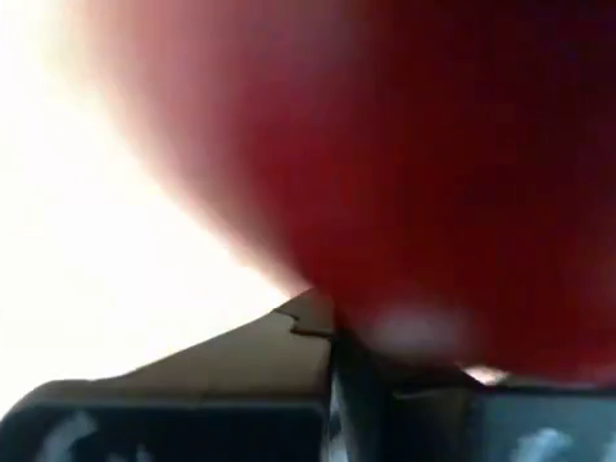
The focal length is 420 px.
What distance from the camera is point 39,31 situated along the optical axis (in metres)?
0.062

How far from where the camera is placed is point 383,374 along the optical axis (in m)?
0.062

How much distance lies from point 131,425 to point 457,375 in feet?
0.144

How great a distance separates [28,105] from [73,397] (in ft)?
0.183

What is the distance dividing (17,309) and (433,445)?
3.66 inches

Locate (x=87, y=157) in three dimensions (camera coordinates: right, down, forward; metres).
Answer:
(-0.043, -0.014, 0.078)

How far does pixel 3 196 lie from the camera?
75 mm

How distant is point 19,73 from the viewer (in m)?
0.064

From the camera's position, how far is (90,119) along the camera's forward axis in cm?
7.4

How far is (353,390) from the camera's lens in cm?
7.8

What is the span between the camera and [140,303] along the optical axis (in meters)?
0.107

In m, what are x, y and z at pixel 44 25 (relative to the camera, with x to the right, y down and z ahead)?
(-0.041, -0.032, 0.061)

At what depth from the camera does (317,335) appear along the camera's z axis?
2.91 inches

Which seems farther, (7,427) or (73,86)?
(73,86)

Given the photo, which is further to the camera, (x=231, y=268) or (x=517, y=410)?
(x=231, y=268)

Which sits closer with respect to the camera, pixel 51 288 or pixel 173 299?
pixel 51 288

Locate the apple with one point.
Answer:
(431, 167)
